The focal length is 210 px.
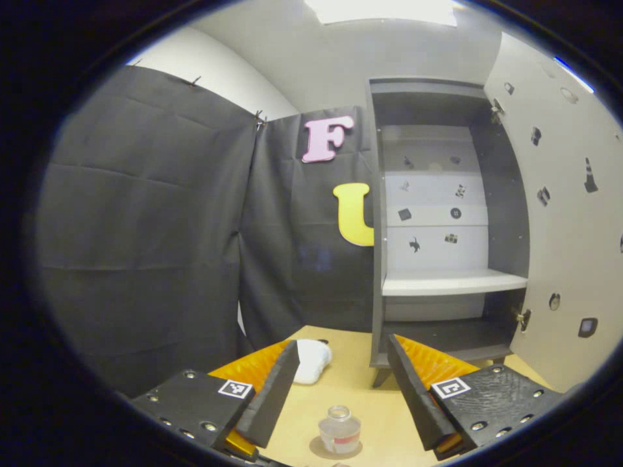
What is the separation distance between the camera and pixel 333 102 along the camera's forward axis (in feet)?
7.866

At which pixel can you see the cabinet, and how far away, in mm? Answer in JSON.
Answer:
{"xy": [442, 221], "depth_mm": 603}

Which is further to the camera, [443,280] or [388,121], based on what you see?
[388,121]

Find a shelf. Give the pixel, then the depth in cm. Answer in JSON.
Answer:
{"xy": [453, 284], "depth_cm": 37.6}

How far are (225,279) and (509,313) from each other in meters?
1.179

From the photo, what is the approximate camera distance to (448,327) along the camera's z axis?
1.589ft

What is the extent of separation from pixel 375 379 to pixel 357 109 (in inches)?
58.47

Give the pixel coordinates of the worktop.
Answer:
(357, 395)

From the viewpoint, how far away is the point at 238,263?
1088mm

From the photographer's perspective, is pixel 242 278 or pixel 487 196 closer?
pixel 487 196

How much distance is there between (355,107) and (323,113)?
0.676 feet

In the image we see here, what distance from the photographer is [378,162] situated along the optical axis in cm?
40.1

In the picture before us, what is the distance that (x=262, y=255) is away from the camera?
1.076 meters

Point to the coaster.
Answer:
(319, 446)

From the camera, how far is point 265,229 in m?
1.087

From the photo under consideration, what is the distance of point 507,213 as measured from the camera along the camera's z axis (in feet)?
1.270

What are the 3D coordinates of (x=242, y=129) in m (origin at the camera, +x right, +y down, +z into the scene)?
(-0.490, -0.783, 1.180)

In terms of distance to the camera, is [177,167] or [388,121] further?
[177,167]

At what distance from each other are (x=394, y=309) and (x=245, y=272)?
0.803m

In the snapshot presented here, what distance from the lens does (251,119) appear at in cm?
124.5

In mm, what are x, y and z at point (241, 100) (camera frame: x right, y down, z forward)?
(-764, -1498, 1593)
